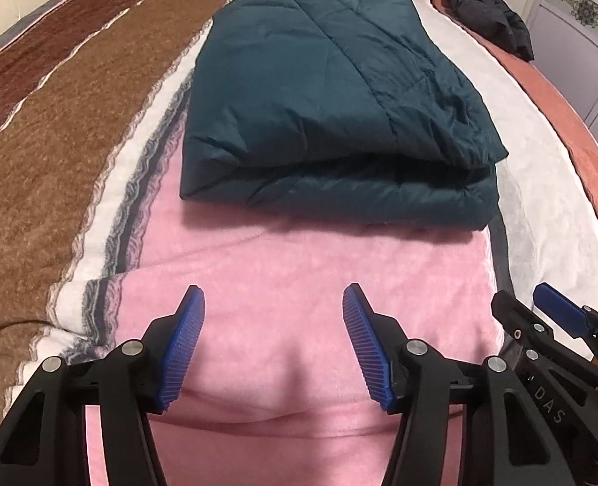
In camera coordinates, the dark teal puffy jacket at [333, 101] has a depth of 6.4in.
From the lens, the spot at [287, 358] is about 7.6in away.
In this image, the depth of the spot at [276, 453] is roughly 6.6in.
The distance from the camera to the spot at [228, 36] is 7.5in.
